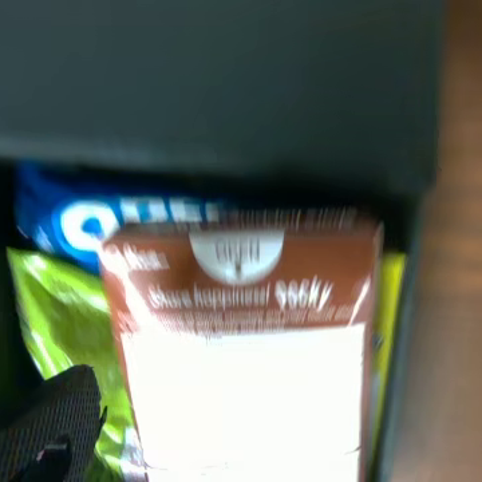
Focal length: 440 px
In the camera image, which side of the gripper is the matte black rectangular container located at (259, 99) on: left or right?
[A] right [B] left
[B] left
The matte black rectangular container located at (259, 99) is the destination. Which way should the Oreo packet located at (74, 208) be pushed: left or right?
[A] right [B] left
[A] right
So the gripper's too far from the matte black rectangular container located at (259, 99) — which way should it move in the image, up or down?
[A] down [B] up
[B] up
